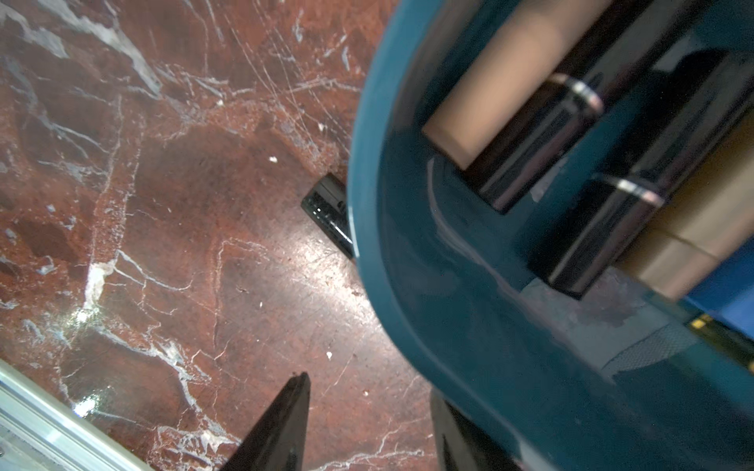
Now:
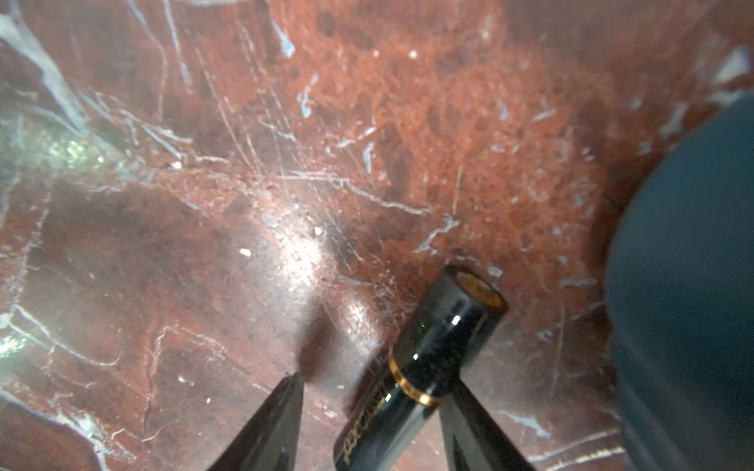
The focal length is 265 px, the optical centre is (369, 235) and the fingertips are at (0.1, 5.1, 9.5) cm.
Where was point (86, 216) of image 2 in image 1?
[163, 160]
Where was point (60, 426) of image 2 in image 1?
[153, 358]
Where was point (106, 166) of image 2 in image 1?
[175, 117]
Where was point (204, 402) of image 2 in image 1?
[257, 306]
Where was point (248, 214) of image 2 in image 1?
[271, 127]
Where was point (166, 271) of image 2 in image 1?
[220, 191]
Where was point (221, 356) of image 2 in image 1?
[266, 257]
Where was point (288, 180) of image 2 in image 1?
[295, 92]
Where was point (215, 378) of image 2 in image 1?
[264, 281]
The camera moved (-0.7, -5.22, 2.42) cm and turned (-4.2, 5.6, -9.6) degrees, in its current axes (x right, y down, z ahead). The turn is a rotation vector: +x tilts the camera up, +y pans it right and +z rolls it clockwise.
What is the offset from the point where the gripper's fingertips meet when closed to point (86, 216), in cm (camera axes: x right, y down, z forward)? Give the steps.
In image 1: (163, 160)
Lens distortion: small
With the camera's turn undone = (163, 160) rotated by (4.2, -5.6, 9.6) degrees = (130, 91)
Disparity in y = 91 - 216 = -125 px
Pixels from centre = 91 - 235 = -144 px
Depth = (focal length * move down - pixels from centre * move ahead) / disparity = (265 * (-5.22) - (-144) * 2.42) / (-125) = (-1383.3 - (-348.48)) / (-125) = -1034.82 / (-125) = 8.3 cm
Right of the camera = (x - centre x) * depth / focal length = (86 - 369) * 8.3 / 265 = -8.9 cm
Down from the camera = (y - centre y) * depth / focal length = (216 - 235) * 8.3 / 265 = -0.6 cm
From the fingertips = (right, down, depth) - fingertips = (-8.9, -0.6, 8.3) - (0.1, 5.1, 9.5) = (-9.0, -5.7, -1.2) cm
Between the fingers? no
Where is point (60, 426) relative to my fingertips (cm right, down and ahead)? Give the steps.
In image 1: (153, 358)
Lens distortion: small
With the camera's turn undone = (153, 358) rotated by (4.2, -5.6, 9.6) degrees = (95, 304)
Disparity in y = 304 - 426 = -122 px
Pixels from centre = 304 - 235 = 69 px
Depth = (focal length * move down - pixels from centre * move ahead) / disparity = (265 * (-5.22) - 69 * 2.42) / (-122) = (-1383.3 - 166.98) / (-122) = -1550.28 / (-122) = 12.7 cm
Right of the camera: about -14.9 cm
Down from the camera: about 8.5 cm
From the fingertips = (right, down, depth) - fingertips = (-14.9, 8.5, 12.7) - (0.1, 5.1, 9.5) = (-15.0, 3.4, 3.2) cm
Between the fingers? no
